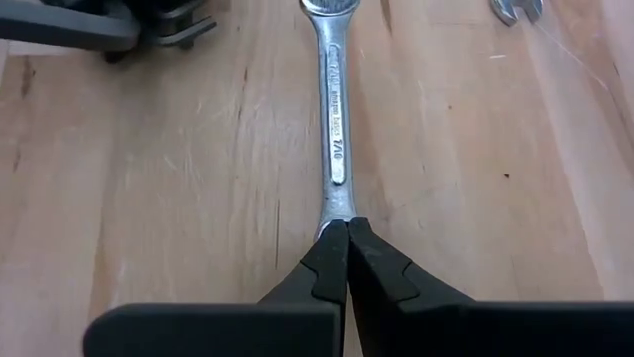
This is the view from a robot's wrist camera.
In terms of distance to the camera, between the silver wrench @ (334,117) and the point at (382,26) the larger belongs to the point at (382,26).
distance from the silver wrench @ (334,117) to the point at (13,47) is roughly 5.3 inches
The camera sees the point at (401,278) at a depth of 2.6 inches.
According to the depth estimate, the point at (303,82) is 5.5 inches from the camera.
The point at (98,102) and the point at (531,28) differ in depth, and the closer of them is the point at (98,102).
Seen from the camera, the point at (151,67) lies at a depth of 5.3 inches.
